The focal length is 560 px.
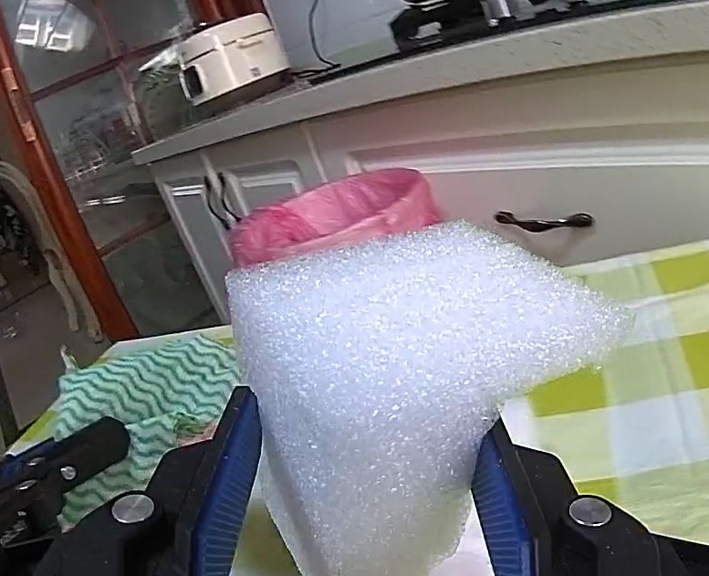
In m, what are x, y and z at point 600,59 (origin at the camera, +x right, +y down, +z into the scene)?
(0.216, -0.198, 0.430)

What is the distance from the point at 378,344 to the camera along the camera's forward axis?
95 millimetres

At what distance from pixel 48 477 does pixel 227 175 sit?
3.284 ft

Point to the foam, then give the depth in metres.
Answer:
[384,375], 0.090 metres

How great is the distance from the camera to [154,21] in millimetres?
1549

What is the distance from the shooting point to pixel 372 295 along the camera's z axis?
10.4 centimetres

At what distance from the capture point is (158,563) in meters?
0.070

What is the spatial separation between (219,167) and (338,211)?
45.1 centimetres

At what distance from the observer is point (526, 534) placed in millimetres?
73

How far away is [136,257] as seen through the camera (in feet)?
5.292

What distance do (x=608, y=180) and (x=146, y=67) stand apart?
1.486 m

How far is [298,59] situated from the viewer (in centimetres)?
163.5

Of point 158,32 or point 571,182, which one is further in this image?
point 158,32

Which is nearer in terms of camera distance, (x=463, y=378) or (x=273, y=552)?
(x=463, y=378)

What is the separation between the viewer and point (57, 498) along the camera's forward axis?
15.9 cm

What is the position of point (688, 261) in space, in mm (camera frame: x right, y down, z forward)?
(277, -20, 409)

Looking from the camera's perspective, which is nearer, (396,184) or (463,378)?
(463,378)

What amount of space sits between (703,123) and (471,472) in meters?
0.465
